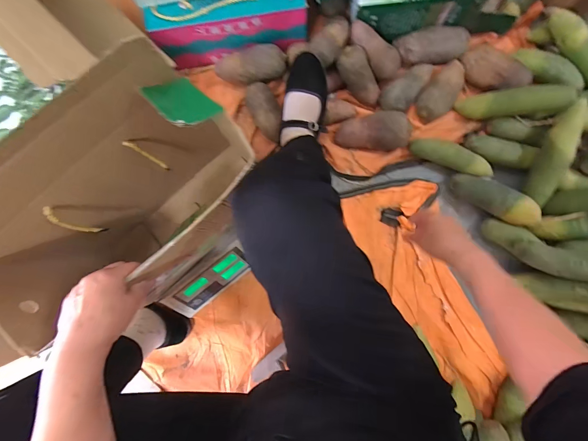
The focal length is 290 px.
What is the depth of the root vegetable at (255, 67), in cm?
66.1
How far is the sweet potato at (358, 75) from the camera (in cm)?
65.4
